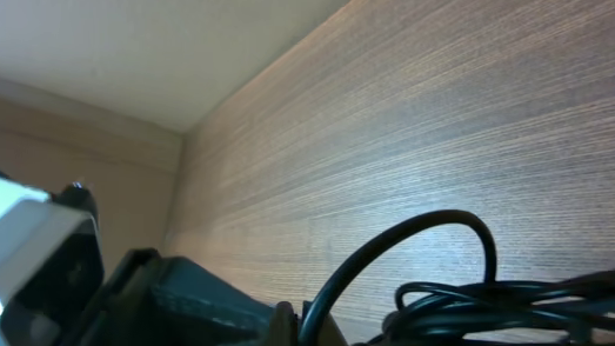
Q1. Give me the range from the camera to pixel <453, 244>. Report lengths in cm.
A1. Roughly 29.0 cm

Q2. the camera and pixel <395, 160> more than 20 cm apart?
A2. Yes

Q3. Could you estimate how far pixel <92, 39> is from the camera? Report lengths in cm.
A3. Roughly 64.3 cm

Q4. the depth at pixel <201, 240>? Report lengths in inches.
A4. Roughly 28.8 in

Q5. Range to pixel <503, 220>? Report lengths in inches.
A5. Roughly 10.4 in

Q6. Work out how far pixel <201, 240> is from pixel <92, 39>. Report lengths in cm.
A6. Roughly 40.2 cm

